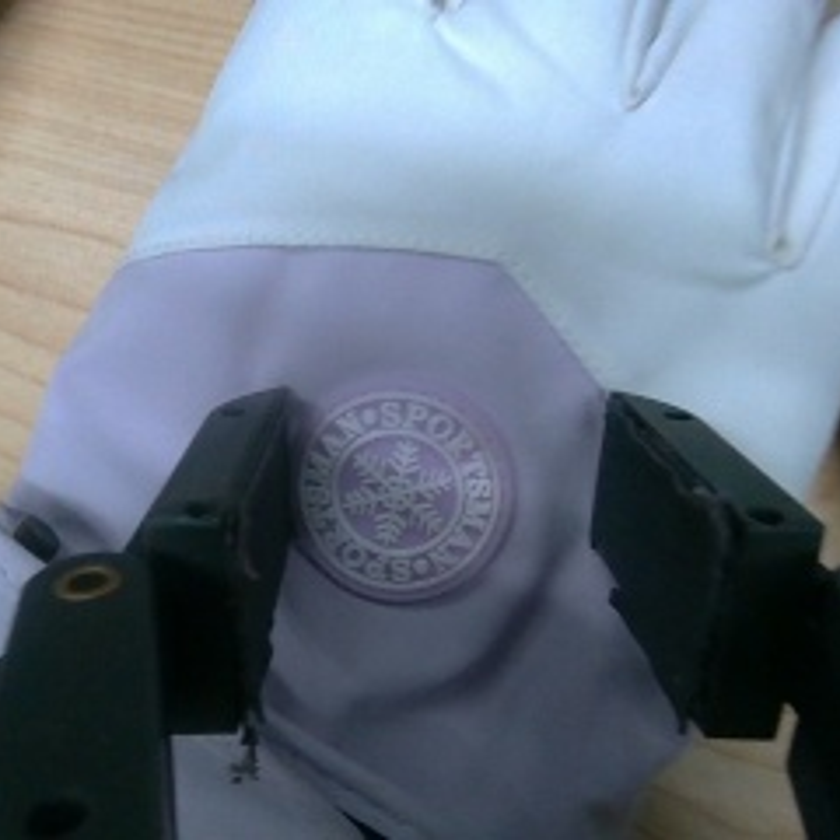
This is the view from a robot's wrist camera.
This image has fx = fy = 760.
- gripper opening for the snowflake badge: 3 cm.
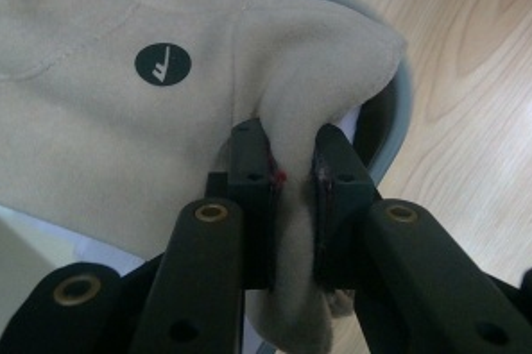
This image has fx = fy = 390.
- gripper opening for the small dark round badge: 2 cm.
